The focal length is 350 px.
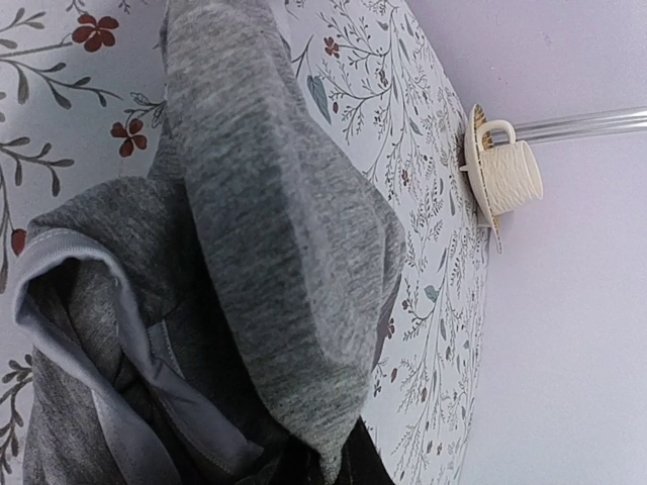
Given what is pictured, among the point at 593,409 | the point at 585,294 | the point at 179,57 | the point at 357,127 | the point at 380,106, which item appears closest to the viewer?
the point at 179,57

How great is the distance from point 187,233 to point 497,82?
59.4cm

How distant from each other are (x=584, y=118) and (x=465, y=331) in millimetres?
469

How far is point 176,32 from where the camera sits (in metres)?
0.059

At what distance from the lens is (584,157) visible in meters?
0.493

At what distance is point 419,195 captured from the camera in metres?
0.309

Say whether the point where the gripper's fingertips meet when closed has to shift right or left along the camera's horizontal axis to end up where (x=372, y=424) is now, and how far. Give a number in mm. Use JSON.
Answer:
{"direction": "right", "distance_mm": 32}

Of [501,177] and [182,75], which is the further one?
[501,177]

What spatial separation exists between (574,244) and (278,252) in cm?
56.4

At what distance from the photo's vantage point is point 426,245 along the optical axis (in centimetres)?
31.3

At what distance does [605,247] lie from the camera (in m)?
0.419

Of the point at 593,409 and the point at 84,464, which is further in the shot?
the point at 593,409

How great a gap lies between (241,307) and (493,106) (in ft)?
2.109

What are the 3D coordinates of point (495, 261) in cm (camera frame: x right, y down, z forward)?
(28.8, 3.6, 53.3)

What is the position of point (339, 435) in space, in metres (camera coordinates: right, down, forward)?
(0.003, 0.045, 0.071)

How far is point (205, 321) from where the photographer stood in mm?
106

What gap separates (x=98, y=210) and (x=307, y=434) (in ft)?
0.265

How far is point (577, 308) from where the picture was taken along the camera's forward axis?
0.415 m

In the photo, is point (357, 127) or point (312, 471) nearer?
point (312, 471)

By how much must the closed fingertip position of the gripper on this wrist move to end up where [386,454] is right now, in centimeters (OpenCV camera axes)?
(4.7, 11.8, 14.2)

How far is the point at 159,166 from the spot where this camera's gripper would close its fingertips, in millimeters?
102

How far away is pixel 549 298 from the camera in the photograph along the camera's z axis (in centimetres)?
45.0

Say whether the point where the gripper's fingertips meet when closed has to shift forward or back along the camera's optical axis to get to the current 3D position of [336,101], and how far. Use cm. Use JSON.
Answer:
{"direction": "forward", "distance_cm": 12.1}

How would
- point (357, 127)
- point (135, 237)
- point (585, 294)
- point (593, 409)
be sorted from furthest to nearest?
1. point (585, 294)
2. point (593, 409)
3. point (357, 127)
4. point (135, 237)

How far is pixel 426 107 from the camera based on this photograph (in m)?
0.356

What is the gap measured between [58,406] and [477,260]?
1.678ft

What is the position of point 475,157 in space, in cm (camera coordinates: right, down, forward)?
(18.4, -10.2, 38.7)
